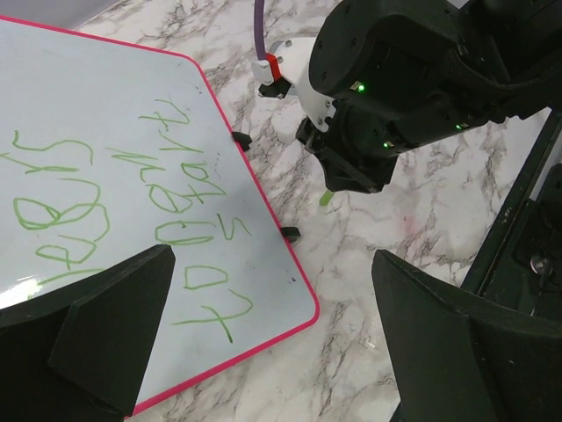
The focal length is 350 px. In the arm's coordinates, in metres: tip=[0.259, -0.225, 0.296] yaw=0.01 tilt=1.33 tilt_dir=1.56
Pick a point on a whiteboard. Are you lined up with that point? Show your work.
Whiteboard: at (121, 162)
Where the gripper would land if lowered straight down: (257, 328)
Offset right in the image ≈ -0.144 m
Offset up in the image ≈ 0.154 m
Image right, in the arm's axes = (cos(yaw), sin(yaw)) = (cos(0.01), sin(0.01)) = (1.000, 0.010)
Image up, in the arm's axes = (-sin(yaw), cos(yaw)) = (-0.010, 1.000)
Move = offset right × image right + offset up × image up = -0.144 × (1.000, 0.010) + 0.154 × (-0.010, 1.000) = (-0.146, 0.153) m
New position = tip + move = (0.259, -0.225) + (-0.146, 0.153) = (0.113, -0.072) m
Distance to move = √((-0.146)² + 0.153²) = 0.211 m
Lined up (within 0.02 m)? 0.211 ≥ 0.02, so no
